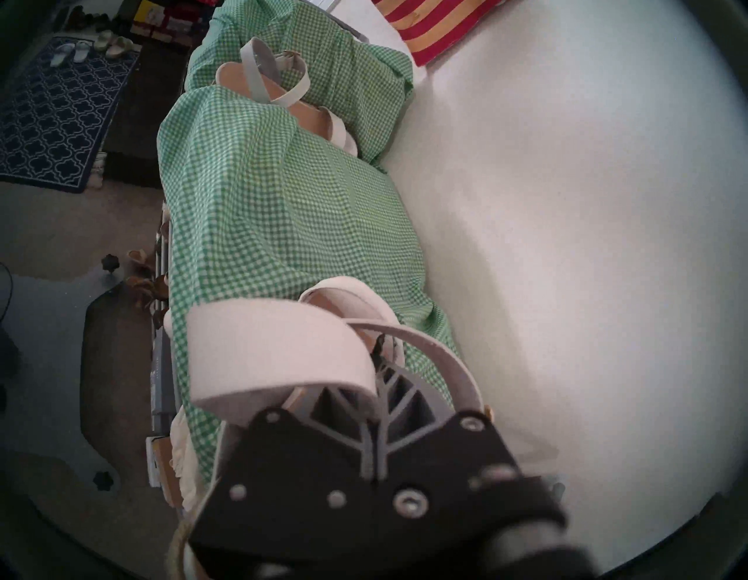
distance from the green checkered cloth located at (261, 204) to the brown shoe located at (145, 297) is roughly 968 mm
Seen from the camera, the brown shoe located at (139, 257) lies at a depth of 928 mm.
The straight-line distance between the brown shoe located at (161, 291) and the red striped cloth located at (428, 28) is 850 mm.
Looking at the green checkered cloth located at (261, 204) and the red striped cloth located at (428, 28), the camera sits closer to the green checkered cloth.
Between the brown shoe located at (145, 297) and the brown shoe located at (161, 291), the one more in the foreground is the brown shoe located at (161, 291).
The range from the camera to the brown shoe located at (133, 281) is 883 mm.
